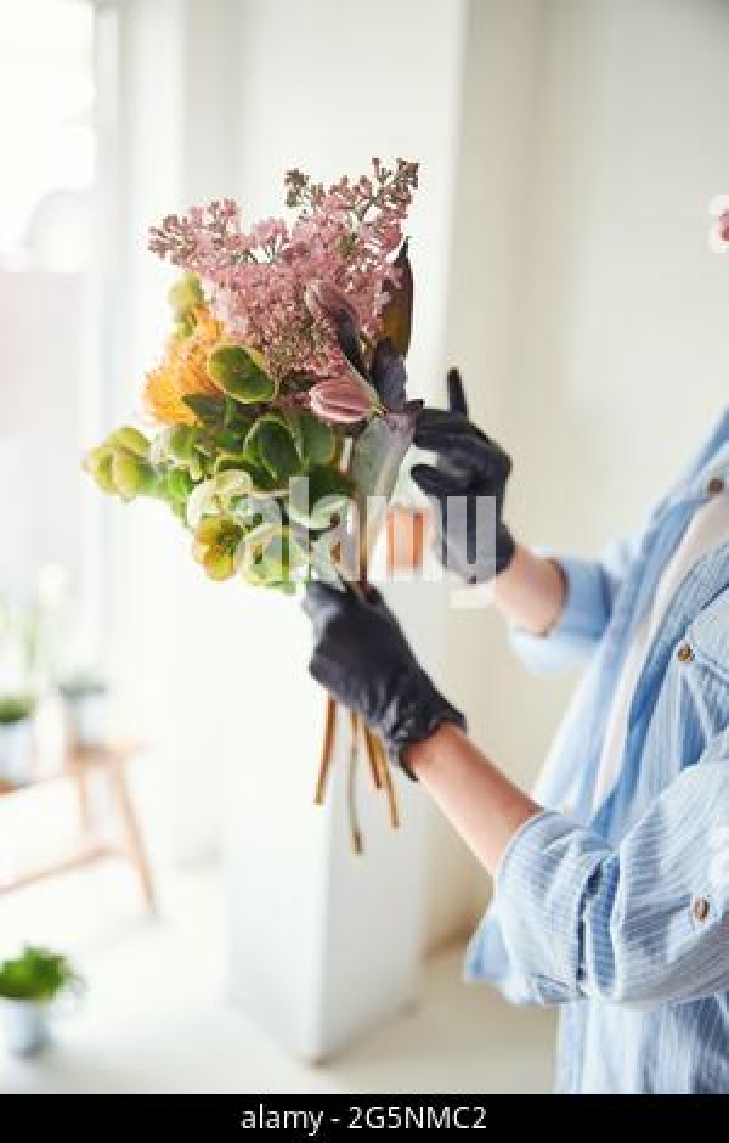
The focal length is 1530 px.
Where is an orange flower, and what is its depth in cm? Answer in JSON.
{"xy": [183, 373], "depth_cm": 92.6}
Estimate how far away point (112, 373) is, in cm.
161.5
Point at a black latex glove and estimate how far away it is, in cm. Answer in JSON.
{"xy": [467, 482], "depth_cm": 111.8}
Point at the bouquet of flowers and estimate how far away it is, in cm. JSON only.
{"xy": [280, 392], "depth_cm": 93.5}
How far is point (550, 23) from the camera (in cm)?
131.6
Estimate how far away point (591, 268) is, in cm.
133.6
